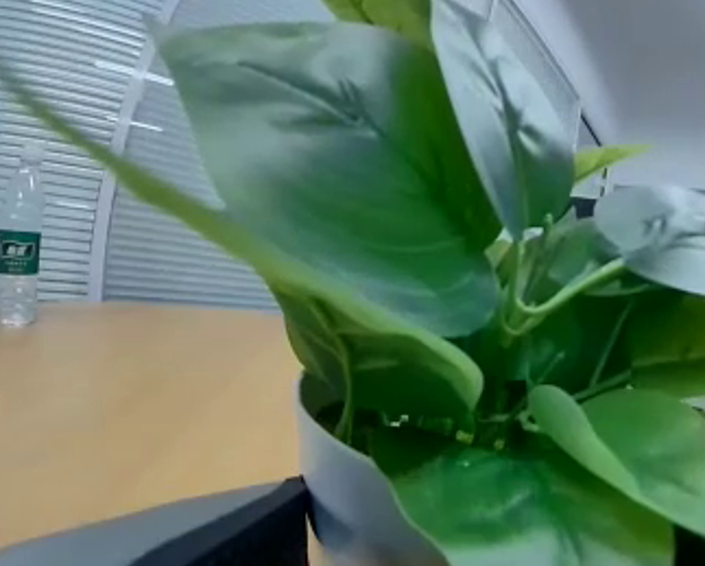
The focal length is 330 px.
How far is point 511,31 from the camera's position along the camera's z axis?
1420 millimetres

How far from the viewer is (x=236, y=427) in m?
0.256

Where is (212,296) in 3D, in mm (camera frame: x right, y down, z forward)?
(-373, 30, 904)

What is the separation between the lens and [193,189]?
2.767 feet

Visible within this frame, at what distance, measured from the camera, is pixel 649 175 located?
2207mm

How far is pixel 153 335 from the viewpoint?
472mm

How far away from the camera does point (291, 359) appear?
0.448m

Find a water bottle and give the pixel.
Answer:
(20, 250)

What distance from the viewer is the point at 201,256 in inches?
34.51

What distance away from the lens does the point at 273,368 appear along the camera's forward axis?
407 millimetres
